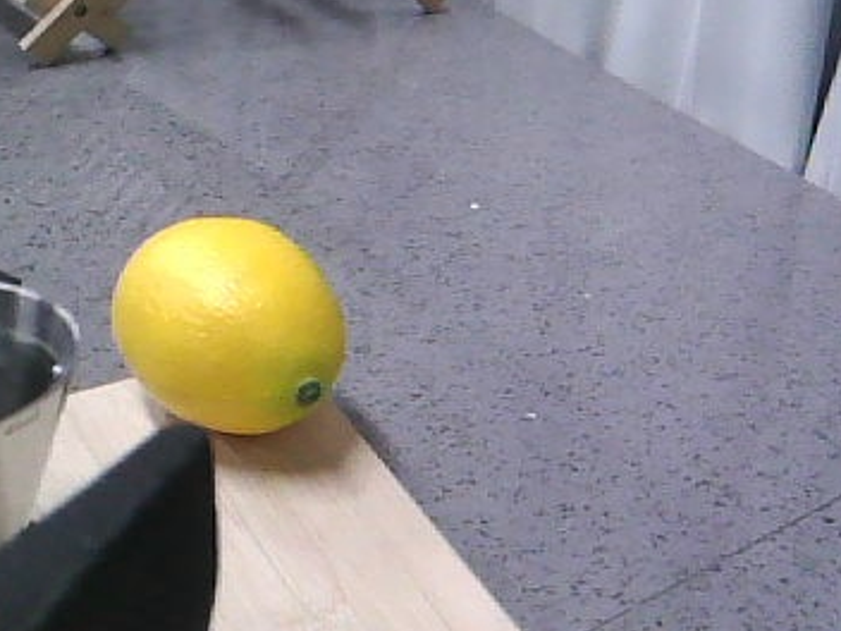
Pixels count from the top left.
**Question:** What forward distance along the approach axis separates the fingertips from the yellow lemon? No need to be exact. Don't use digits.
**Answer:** Twenty-two centimetres

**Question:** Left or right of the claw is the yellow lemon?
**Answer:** Left

